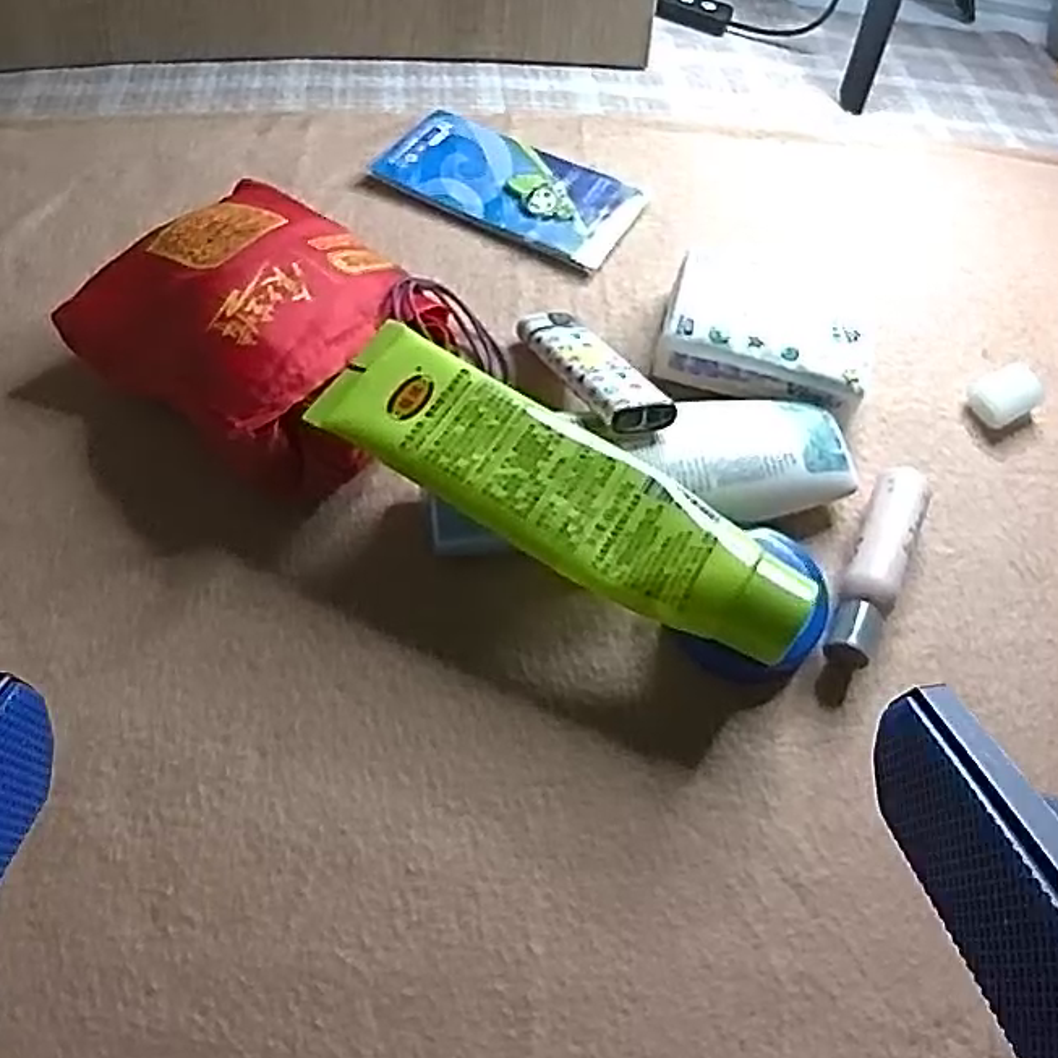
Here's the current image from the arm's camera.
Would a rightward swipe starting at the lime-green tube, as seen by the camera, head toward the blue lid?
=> yes
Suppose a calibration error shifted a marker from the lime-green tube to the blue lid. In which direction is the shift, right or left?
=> right
